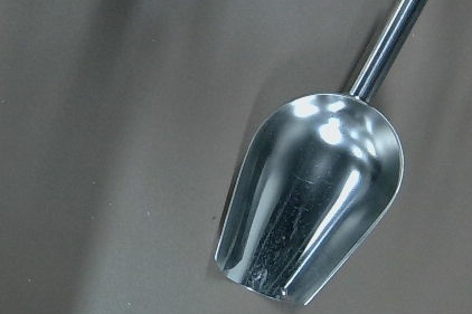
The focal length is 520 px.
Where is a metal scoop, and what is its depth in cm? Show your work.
Pixel: (320, 171)
Opposite edges: (304, 96), (402, 174)
Span in pixels = sqrt((402 - 304)**2 + (174 - 96)**2) = 125 px
Real span ~ 7.8 cm
Distance = focal length * real span / span in pixels = 520 * 7.8 / 125 = 32.4 cm
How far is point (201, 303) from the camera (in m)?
0.360
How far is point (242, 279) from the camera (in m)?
0.353
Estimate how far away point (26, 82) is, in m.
0.354
